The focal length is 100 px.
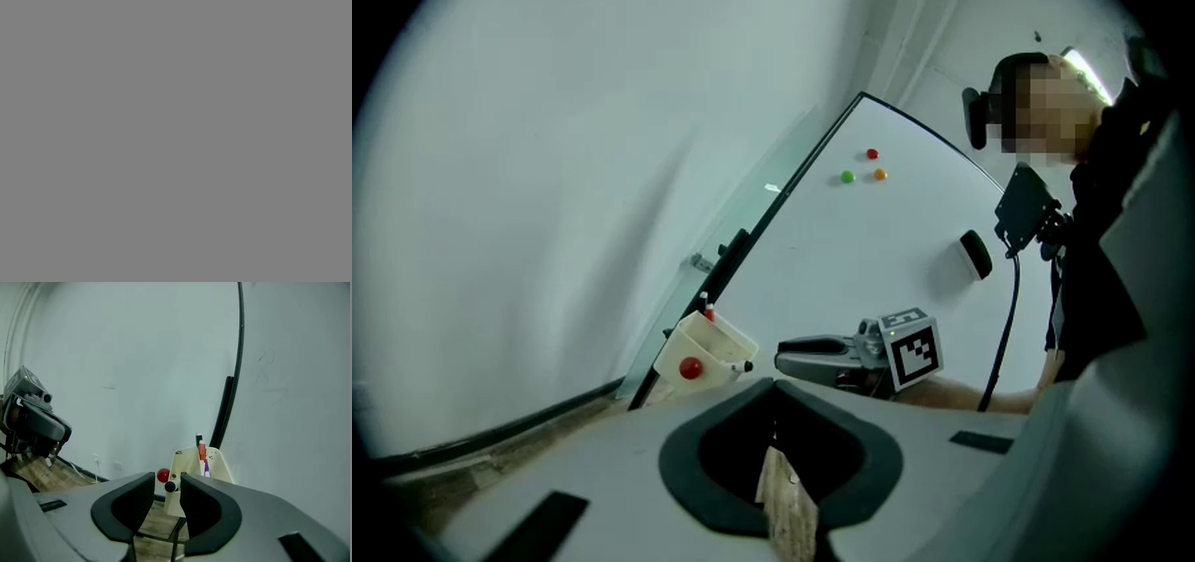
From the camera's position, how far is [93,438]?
730mm

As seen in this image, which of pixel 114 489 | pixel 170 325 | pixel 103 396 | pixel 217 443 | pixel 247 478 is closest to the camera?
pixel 114 489

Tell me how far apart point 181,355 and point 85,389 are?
73.6 cm

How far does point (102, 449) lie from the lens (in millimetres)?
746

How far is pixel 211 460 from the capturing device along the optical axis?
235 mm

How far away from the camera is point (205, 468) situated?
0.637 ft

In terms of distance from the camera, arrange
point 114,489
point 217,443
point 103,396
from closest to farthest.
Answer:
point 114,489
point 217,443
point 103,396

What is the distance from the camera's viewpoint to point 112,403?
0.639 metres

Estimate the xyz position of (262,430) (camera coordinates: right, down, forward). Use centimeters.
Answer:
(10.4, 1.0, 10.6)

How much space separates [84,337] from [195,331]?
83.9 cm

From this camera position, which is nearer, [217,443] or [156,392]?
[217,443]

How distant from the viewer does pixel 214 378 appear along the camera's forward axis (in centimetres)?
55.1

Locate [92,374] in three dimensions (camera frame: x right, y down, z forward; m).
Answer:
(-0.589, -0.346, 0.595)

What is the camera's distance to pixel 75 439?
765 mm

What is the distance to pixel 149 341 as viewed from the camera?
20.40 inches

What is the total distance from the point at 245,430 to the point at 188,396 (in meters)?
0.473

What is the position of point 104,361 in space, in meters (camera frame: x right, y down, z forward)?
(-0.473, -0.416, 0.566)

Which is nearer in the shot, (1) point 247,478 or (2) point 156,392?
(1) point 247,478

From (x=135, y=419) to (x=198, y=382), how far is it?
17.71 inches

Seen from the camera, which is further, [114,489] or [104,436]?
[104,436]

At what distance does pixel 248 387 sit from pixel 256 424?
0.064 meters

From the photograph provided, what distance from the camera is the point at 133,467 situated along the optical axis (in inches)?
29.87

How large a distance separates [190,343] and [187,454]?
583 millimetres
